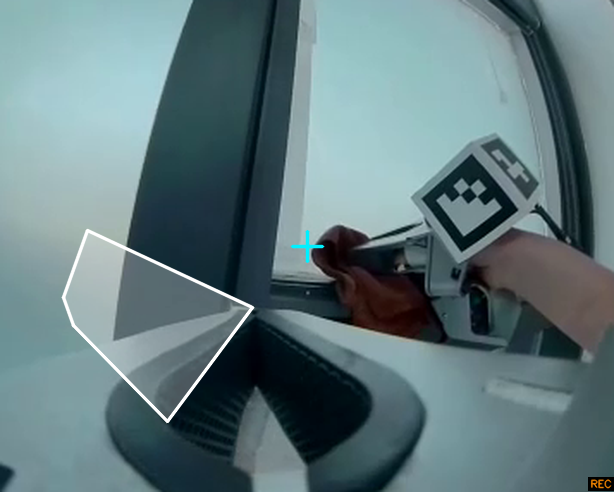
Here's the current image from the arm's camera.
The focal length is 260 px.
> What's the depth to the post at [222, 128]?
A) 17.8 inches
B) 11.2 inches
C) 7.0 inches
C
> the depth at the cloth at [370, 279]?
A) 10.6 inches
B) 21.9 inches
A
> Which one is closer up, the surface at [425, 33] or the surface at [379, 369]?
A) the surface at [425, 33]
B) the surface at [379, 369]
B
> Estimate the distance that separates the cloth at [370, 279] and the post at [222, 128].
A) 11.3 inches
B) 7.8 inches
B
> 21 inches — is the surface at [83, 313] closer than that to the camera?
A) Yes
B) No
A
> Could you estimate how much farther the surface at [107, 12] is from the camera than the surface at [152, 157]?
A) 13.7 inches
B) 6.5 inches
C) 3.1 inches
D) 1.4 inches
D
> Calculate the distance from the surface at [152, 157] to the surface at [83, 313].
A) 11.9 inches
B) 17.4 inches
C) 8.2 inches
C
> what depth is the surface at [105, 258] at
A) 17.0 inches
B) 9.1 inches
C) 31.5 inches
B
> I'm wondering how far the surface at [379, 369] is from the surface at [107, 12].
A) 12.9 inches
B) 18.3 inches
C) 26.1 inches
B
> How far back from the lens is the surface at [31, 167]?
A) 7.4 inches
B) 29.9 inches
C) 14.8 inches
A
